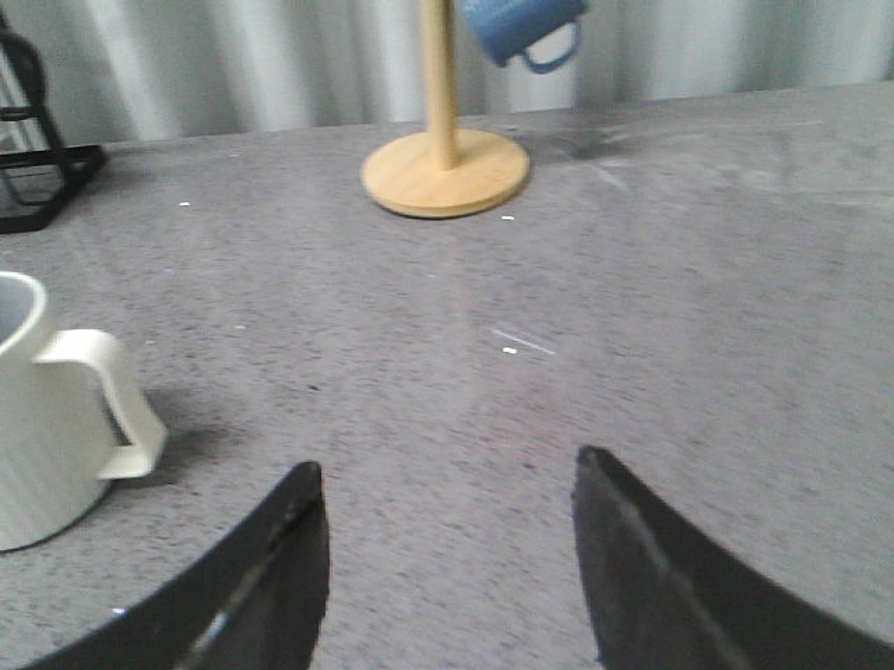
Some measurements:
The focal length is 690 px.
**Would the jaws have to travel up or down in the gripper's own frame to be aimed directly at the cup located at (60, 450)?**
It's down in the gripper's frame.

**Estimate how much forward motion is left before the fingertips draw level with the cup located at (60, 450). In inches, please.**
I'd say 5.9 in.

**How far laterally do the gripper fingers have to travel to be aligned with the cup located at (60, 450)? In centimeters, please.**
About 16.1 cm left.

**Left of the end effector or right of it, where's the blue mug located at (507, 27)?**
The blue mug located at (507, 27)? right.

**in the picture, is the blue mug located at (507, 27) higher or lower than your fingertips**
The blue mug located at (507, 27) is higher in the picture.

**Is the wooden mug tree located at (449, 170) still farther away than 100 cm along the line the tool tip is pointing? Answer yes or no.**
no

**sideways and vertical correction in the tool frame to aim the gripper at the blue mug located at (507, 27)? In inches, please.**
Shift 1.3 in right and 3.5 in up.

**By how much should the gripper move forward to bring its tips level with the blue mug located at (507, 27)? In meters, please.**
It's 0.355 m.

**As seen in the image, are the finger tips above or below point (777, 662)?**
The finger tips appear above point (777, 662) in the image.

